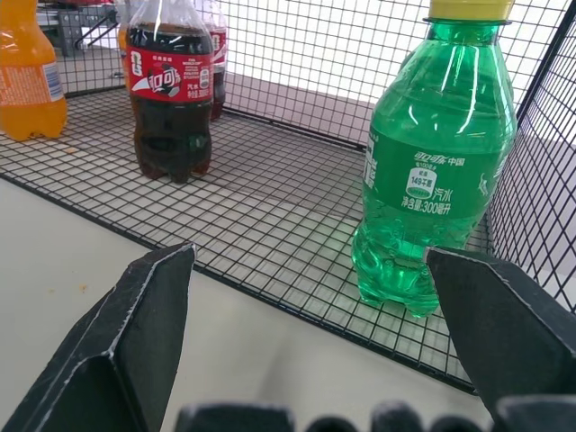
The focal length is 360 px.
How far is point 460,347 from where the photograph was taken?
0.085 metres

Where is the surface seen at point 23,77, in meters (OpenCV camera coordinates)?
(-0.228, -0.123, 0.309)

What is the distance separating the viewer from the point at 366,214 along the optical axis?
0.185 metres

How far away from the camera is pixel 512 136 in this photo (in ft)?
0.471

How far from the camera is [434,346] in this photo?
186 mm

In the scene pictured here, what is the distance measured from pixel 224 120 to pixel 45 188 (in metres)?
0.236

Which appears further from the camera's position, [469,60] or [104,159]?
[104,159]

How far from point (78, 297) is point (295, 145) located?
0.913 feet

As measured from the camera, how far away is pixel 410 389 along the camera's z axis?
0.165 meters

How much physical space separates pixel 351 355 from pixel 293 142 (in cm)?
28.0

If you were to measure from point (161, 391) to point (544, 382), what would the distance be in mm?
71

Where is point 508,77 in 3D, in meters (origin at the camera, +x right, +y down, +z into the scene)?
(0.090, -0.056, 0.141)

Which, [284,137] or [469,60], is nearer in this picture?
[469,60]

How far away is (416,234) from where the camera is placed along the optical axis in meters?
0.166

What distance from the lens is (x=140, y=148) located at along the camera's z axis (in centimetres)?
28.5

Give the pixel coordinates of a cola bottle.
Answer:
(171,91)

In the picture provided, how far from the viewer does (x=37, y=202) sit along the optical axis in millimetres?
253

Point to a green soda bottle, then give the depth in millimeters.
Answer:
(436, 167), 145 millimeters
